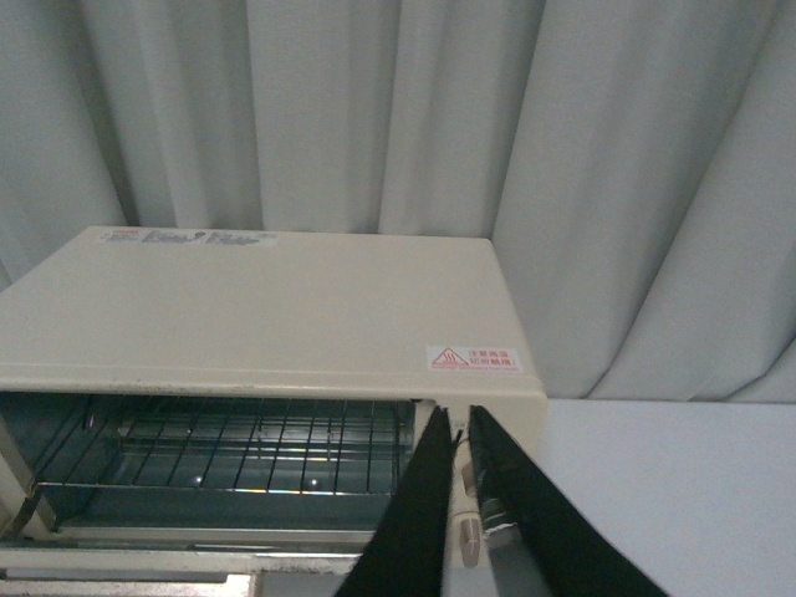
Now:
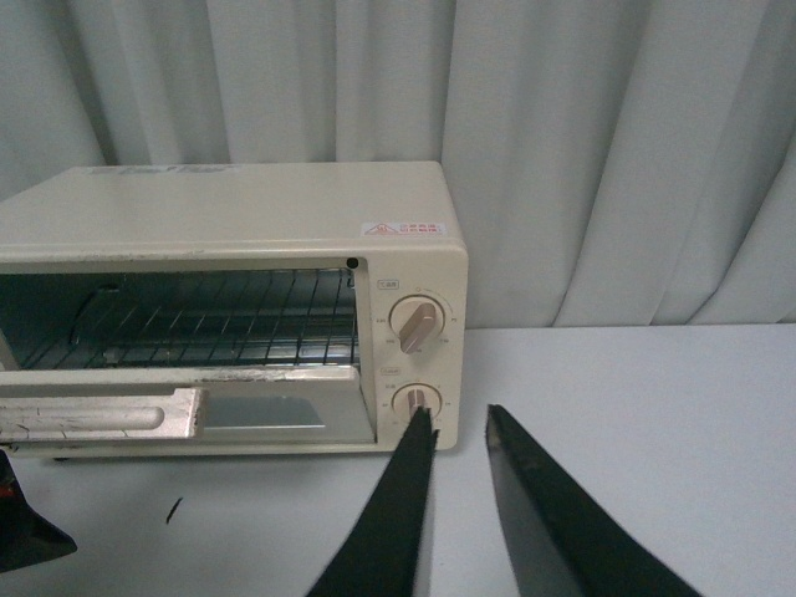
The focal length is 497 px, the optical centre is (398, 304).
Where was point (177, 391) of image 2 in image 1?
[230, 577]
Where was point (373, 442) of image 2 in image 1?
hidden
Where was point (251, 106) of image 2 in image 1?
[292, 174]
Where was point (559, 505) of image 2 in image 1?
on the gripper
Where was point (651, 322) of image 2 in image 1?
[690, 399]
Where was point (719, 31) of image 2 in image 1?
out of view
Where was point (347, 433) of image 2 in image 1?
hidden
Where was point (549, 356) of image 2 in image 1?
[586, 436]
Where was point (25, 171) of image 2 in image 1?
[36, 228]
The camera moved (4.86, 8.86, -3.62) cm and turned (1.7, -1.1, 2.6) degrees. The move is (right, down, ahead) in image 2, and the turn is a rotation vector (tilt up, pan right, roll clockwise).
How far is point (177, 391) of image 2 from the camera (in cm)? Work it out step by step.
Match in image 1: (230, 577)
Lens distortion: small
Corrected for the turn = (230, 577) rotated by (-1.7, 1.1, -2.6) degrees = (251, 602)
Shift in y = 602 - 391 = 211 px
Pixels from centre = 602 - 304 = 298 px
Depth = (focal length × move down - pixels from centre × move ahead) / shift = (497 × 8.86 - 298 × (-3.62)) / 211 = (4403.42 - (-1078.76)) / 211 = 5482.18 / 211 = 26.0 cm
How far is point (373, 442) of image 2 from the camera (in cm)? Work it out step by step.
Match in image 1: hidden, so can't triangulate
Estimated depth ≈ 39.2 cm
